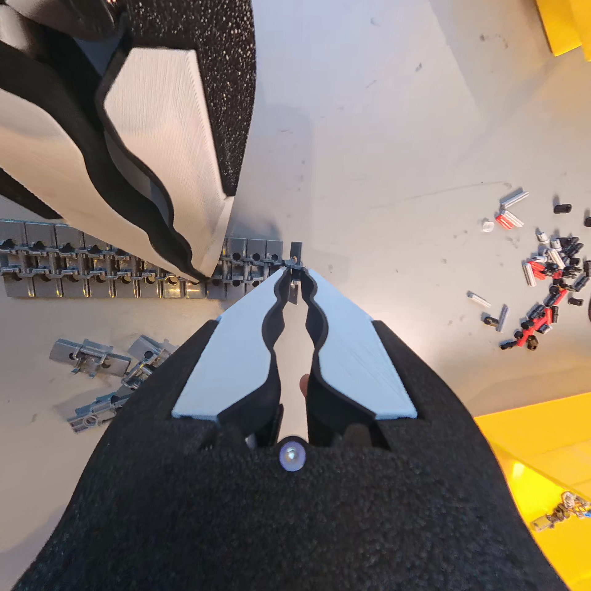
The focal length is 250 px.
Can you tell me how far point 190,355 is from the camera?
0.262 ft

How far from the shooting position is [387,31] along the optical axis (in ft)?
0.483

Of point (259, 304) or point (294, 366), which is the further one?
point (294, 366)

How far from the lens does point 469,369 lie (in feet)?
0.749

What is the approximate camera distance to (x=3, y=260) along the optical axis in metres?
0.124

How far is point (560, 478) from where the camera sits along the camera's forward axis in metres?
0.170

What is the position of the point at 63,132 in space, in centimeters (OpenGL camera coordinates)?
(-6.0, 4.2, -6.4)

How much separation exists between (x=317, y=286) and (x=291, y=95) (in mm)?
114

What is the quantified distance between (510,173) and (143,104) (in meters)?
0.245

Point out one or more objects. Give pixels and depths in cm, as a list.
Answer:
- single grey link [295, 252]: 15.4 cm

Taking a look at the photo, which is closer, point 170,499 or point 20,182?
point 170,499

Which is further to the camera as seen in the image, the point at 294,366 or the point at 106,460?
the point at 294,366

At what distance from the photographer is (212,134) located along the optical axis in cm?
7.1

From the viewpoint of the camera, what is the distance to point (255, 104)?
0.456 ft

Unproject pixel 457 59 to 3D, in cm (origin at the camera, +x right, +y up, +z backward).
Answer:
(10.5, 15.3, -16.1)

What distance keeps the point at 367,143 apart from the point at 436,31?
7.8cm

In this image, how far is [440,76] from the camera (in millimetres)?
161

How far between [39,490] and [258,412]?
0.194 m
